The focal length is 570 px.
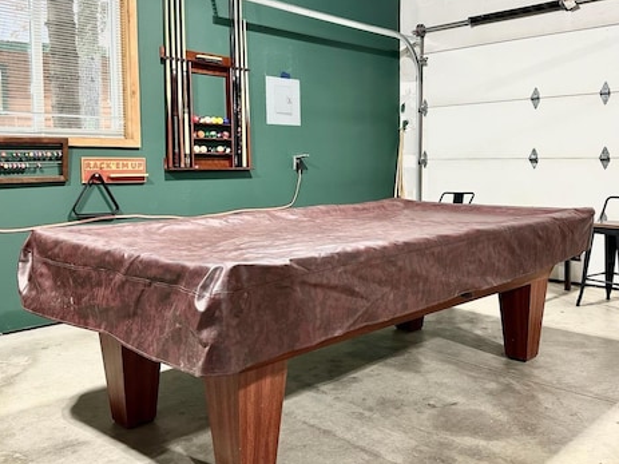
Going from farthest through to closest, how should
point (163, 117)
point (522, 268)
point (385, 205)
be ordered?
point (163, 117)
point (385, 205)
point (522, 268)

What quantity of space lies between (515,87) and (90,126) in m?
3.51

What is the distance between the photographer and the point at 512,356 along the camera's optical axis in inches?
111

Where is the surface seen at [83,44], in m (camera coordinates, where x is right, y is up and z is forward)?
(-1.47, 1.22, 3.68)

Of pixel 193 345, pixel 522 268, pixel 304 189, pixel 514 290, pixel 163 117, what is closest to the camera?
pixel 193 345

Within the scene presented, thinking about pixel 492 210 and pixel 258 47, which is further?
pixel 258 47

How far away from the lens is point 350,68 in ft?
17.4

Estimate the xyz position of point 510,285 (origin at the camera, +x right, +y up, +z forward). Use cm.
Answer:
(89, -24, 250)

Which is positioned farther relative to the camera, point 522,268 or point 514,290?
point 514,290

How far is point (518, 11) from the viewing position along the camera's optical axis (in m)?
4.70

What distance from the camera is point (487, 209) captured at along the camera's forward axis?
309cm

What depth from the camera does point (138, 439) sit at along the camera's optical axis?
2063 millimetres

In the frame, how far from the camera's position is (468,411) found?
2.22m

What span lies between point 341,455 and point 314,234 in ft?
2.65

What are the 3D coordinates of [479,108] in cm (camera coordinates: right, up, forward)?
(159, 115, 519)

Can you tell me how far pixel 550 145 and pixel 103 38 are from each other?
3604mm

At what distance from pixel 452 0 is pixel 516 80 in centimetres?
110

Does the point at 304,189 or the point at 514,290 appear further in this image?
the point at 304,189

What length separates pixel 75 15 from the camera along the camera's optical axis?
3.64 metres

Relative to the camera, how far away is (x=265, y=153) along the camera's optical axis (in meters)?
4.68

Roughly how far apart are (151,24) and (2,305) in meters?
2.06

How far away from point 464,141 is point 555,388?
3.31m

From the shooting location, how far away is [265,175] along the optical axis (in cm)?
469
